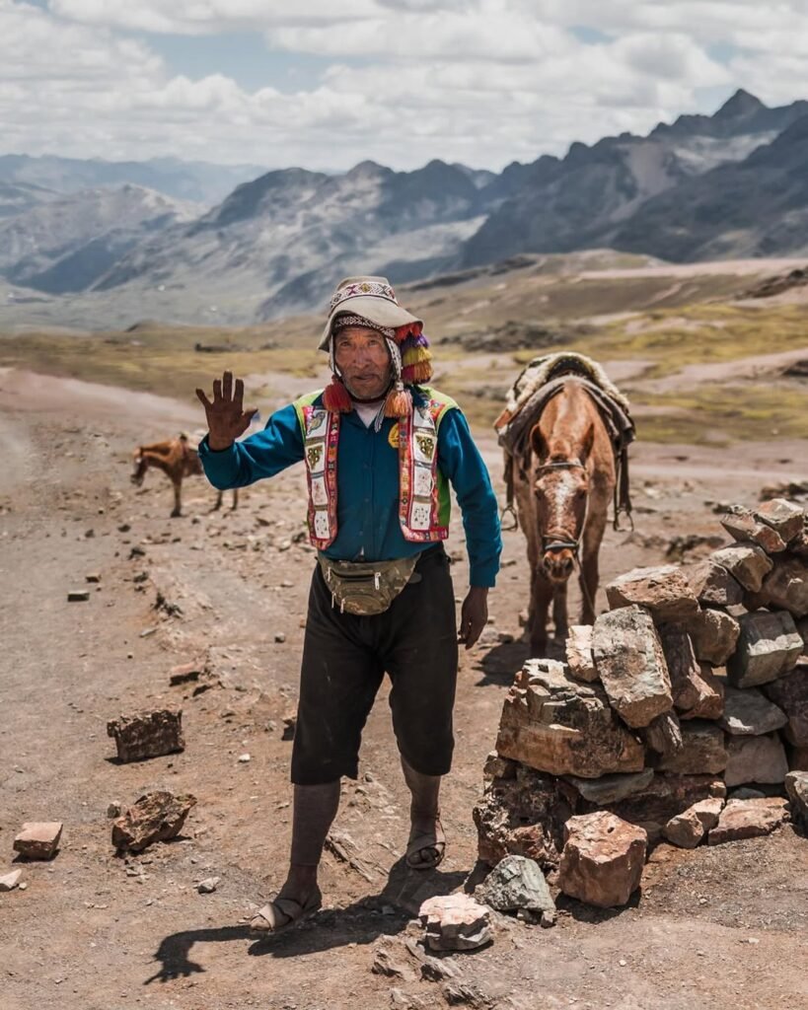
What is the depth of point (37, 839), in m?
6.656
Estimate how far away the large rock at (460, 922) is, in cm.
502.7
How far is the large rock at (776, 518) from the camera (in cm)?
709.4
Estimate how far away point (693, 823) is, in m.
6.012
